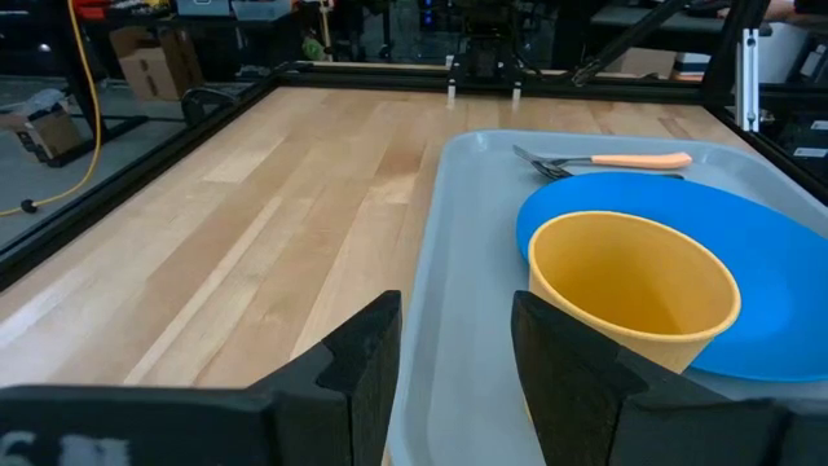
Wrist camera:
fingertip-to-cup seen at (622, 271) lateral offset: right by 0.092 meters
shift to point the fingers at the plate seen at (771, 348): right by 0.210 meters, then down by 0.098 meters
